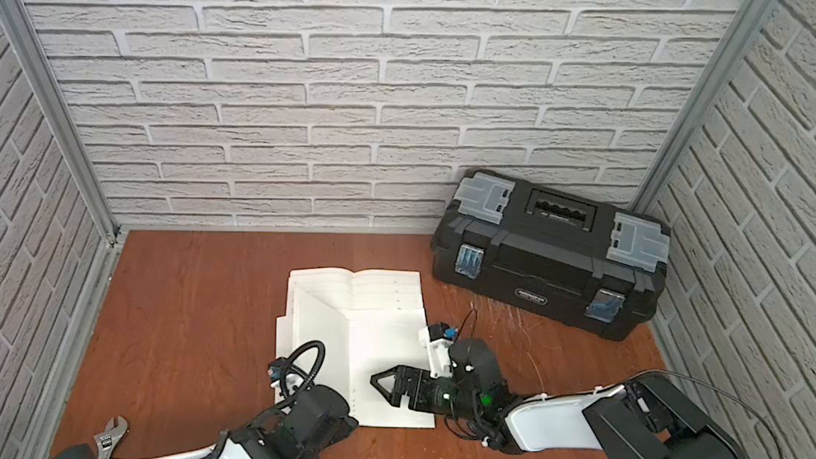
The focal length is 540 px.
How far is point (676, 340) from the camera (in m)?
1.094
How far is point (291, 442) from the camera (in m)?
0.664
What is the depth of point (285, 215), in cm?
124.2
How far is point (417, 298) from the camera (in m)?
1.105
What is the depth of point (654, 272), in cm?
93.1
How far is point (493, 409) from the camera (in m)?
0.771
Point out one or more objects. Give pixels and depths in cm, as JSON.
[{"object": "black grey toolbox", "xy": [591, 267], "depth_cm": 94.6}]
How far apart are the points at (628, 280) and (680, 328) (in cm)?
24.5
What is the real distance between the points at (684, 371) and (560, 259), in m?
0.375
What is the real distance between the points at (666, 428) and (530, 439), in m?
0.167
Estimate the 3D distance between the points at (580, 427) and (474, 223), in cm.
50.1
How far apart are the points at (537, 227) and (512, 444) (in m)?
0.453
